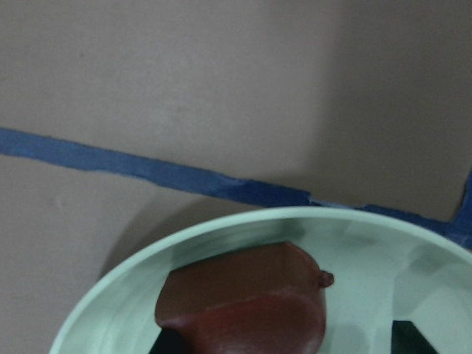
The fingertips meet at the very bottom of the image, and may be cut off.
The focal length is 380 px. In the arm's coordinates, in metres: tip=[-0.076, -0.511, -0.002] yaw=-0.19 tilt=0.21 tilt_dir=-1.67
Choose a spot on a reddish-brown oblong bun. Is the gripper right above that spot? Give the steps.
Reddish-brown oblong bun: pixel (241, 318)
Where the gripper would land: (285, 337)
Gap right in the image ≈ -0.016 m
Gap up in the image ≈ 0.032 m
Image right, in the arm's axes = (cos(yaw), sin(yaw)) = (cos(-0.19), sin(-0.19)) = (0.982, -0.189)
Image up, in the arm's axes = (-sin(yaw), cos(yaw)) = (0.189, 0.982)
Move = gap right × image right + gap up × image up = -0.016 × (0.982, -0.189) + 0.032 × (0.189, 0.982) = (-0.010, 0.034) m
Goal = tip + move = (-0.076, -0.511) + (-0.010, 0.034) = (-0.086, -0.477) m
Distance to move = √((-0.010)² + 0.034²) = 0.035 m
Lined up (within 0.02 m)? 0.035 ≥ 0.02, so no
